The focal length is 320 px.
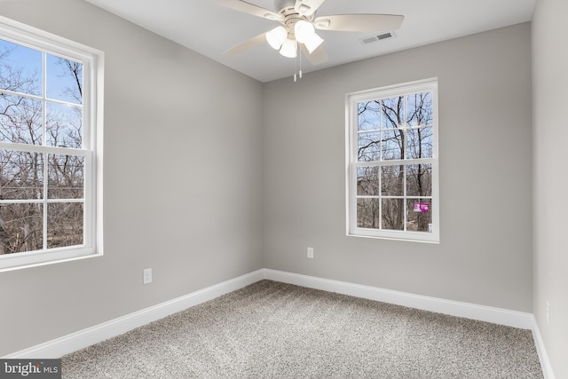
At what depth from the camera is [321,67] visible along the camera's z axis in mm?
3688

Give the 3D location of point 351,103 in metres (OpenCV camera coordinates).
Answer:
(0.76, -0.98, 3.64)

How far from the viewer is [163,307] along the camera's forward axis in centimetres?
293

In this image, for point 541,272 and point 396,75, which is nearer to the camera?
point 541,272

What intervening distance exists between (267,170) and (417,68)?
6.81ft

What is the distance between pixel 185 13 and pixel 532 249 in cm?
343

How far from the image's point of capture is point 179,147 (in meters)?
3.12

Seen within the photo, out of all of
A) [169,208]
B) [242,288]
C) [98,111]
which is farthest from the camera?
[242,288]

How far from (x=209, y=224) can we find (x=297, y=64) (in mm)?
2020

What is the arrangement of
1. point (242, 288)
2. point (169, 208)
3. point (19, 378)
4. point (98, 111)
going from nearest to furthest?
point (19, 378)
point (98, 111)
point (169, 208)
point (242, 288)

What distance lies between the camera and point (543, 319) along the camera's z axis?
2.20 m

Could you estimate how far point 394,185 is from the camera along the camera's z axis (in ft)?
11.1

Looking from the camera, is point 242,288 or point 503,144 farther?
point 242,288

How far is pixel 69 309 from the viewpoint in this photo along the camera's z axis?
2.30 m

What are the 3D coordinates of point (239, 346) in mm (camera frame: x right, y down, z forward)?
(-336, 1176, 2391)

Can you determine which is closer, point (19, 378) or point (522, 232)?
point (19, 378)

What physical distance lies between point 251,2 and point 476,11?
5.78ft

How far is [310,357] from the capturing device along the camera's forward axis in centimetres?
225

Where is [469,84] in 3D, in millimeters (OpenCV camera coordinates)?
(1682, -952, 2902)

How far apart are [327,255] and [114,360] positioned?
2.29 meters

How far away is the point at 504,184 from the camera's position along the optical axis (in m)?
2.75

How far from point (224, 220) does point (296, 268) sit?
1078 mm

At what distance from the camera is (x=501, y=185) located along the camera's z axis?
2.76m
